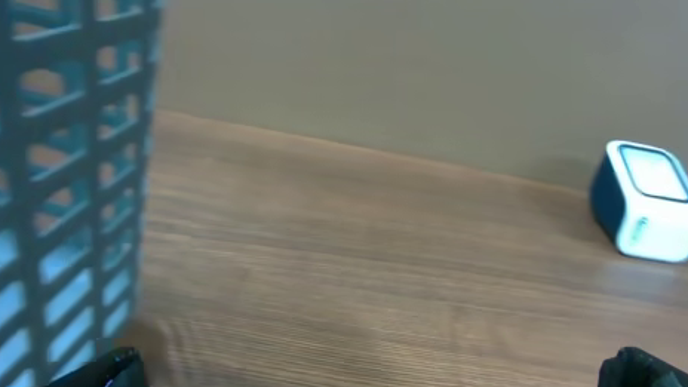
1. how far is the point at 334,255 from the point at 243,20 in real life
roughly 0.312 m
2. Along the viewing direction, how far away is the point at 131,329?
roughly 0.317 m
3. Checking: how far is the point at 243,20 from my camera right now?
roughly 0.567 m
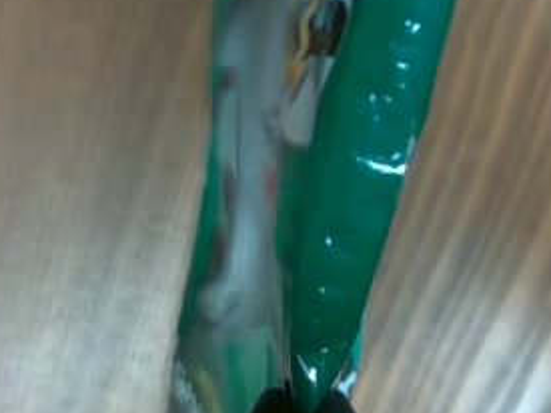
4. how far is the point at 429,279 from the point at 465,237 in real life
roughly 0.021 m
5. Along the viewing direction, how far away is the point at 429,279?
roughly 0.246 m
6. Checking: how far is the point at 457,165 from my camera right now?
roughly 0.232 m
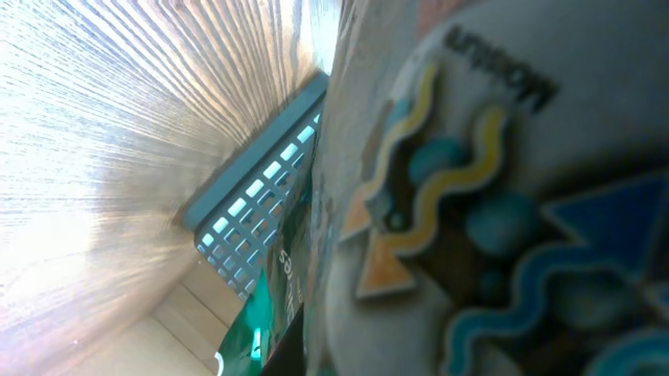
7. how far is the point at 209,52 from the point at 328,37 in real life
roughly 0.226 m
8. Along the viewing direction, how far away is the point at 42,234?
roughly 0.250 m
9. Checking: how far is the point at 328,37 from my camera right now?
roughly 0.440 m
